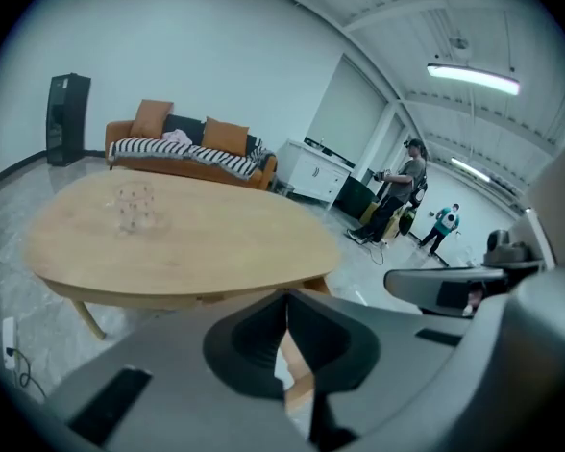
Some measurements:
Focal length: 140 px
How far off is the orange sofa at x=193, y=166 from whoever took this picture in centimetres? 115cm.
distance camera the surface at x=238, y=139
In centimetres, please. 154cm.
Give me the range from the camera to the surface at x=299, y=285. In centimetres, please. 45cm.
